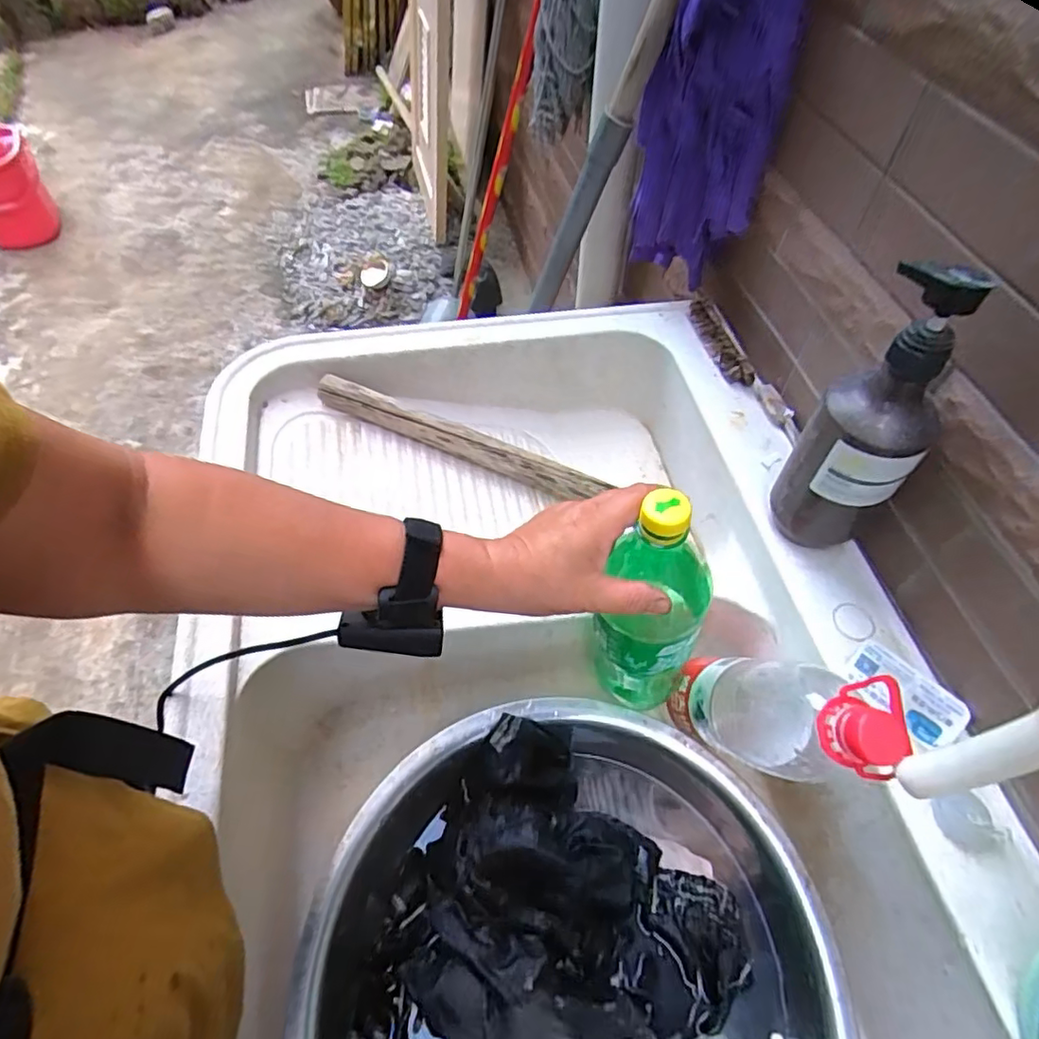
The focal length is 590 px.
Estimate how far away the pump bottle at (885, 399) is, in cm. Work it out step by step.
Edges: (965, 266), (803, 547)
Actual size: about 24.9 cm
Size in pixels = sqrt((965 - 803)^2 + (547 - 266)^2) = 324 px
Distance from the camera = focal length * actual size / size in pixels = 590 * 24.9 / 324 = 45.3 cm
